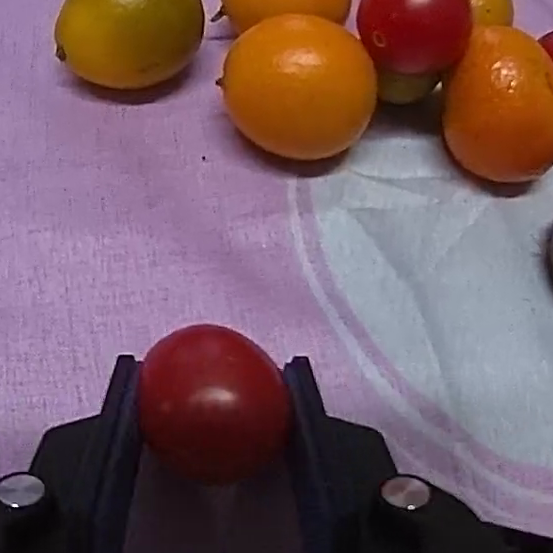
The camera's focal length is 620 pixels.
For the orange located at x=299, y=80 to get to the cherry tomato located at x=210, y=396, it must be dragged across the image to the left.
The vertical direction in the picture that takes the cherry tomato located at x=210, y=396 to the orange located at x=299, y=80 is up.
